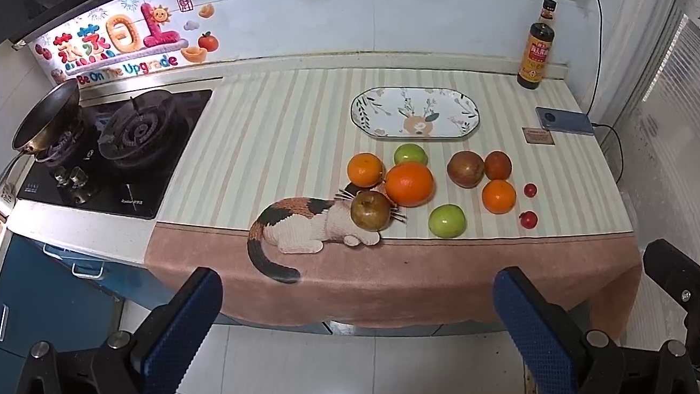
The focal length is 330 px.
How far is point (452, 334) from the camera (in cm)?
108.5
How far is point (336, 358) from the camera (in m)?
1.074
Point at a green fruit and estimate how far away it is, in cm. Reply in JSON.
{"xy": [448, 223], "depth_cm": 50.5}
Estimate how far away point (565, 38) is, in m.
0.692
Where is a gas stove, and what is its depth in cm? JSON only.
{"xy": [114, 162], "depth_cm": 67.7}
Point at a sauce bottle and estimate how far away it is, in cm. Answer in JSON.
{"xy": [531, 70], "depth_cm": 71.6}
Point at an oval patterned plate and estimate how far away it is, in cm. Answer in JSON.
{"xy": [391, 111], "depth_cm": 71.3}
